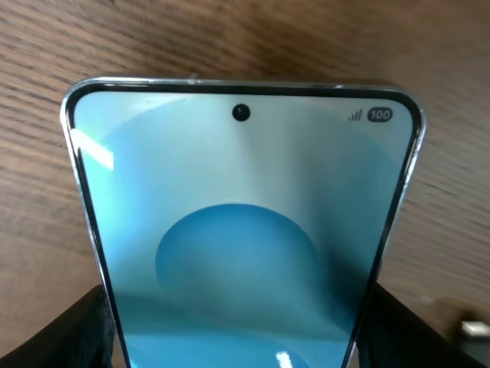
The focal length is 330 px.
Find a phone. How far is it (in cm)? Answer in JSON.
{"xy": [243, 175], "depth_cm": 6.6}
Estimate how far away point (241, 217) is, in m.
0.070
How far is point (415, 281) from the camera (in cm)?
11.4
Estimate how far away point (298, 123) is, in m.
0.061
